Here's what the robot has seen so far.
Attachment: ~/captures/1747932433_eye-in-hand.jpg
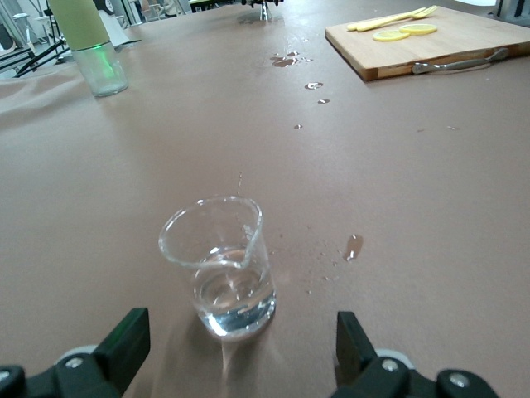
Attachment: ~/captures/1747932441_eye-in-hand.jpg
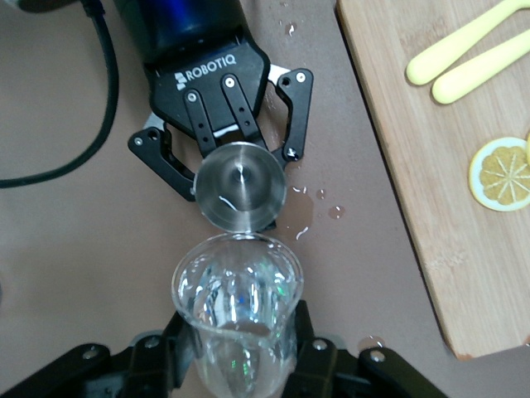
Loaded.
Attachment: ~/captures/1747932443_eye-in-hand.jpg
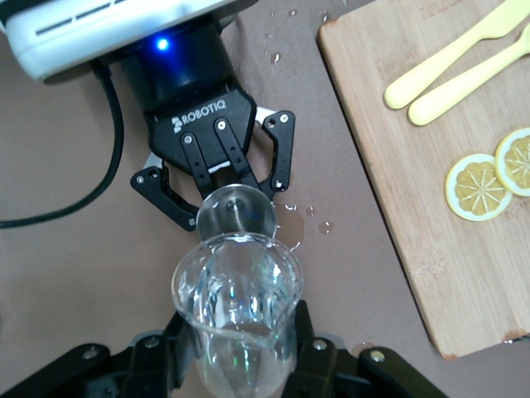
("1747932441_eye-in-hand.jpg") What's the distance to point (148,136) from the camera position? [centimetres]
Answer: ~18.4 cm
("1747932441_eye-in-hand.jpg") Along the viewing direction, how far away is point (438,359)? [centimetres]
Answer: ~29.9 cm
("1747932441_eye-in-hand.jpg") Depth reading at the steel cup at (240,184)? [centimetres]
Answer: ~16.1 cm
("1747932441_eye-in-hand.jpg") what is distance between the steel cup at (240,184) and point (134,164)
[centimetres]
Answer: ~18.3 cm
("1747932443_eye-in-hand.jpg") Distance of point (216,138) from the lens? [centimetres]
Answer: ~18.7 cm
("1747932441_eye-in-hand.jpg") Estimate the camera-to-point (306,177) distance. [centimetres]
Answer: ~29.0 cm
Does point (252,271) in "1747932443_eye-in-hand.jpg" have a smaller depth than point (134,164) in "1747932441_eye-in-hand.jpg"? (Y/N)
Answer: Y
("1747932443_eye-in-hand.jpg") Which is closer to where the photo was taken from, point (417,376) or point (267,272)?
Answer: Point (417,376)
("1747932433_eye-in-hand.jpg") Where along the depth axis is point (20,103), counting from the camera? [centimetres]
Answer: ~66.4 cm
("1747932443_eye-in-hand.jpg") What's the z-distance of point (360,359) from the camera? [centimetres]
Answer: ~10.8 cm
